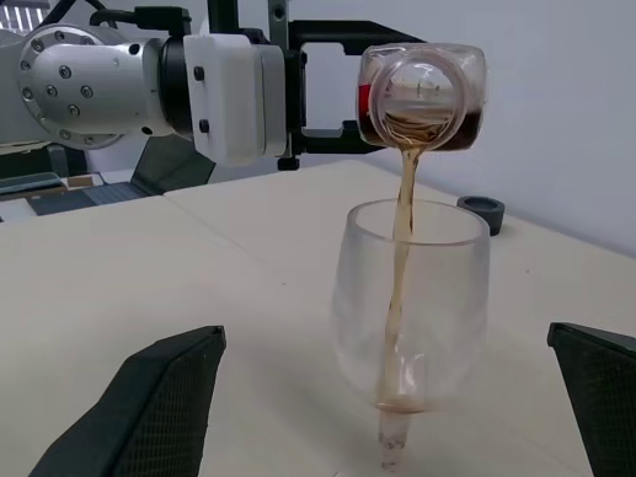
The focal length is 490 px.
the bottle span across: 45 millimeters
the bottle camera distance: 168 millimeters
